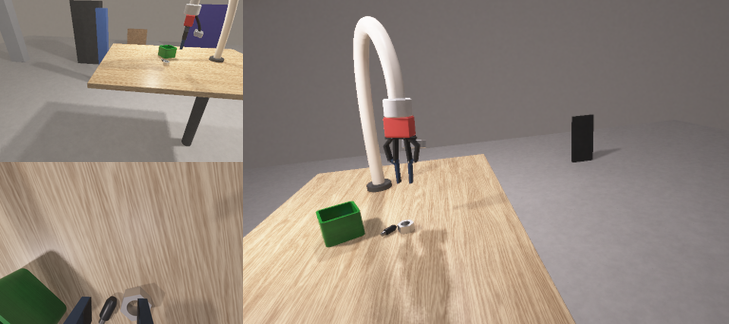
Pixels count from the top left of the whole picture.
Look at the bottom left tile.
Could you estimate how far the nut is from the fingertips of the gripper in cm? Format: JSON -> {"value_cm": 10.3}
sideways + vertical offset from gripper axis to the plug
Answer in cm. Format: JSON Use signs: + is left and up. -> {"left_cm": 2.2, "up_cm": -7.0}
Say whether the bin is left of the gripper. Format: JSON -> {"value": true}
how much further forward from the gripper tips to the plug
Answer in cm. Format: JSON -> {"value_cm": 9.8}
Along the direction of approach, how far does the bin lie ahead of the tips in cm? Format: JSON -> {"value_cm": 7.7}
